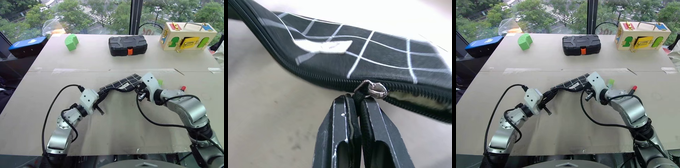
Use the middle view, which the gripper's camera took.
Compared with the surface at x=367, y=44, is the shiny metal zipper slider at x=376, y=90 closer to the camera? Yes.
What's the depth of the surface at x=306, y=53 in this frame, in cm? 10.8
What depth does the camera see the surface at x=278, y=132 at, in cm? 13.4
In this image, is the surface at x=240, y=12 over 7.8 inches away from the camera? No.
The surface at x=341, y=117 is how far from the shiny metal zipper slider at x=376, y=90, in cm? 2.8
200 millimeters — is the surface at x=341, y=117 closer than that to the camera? Yes.
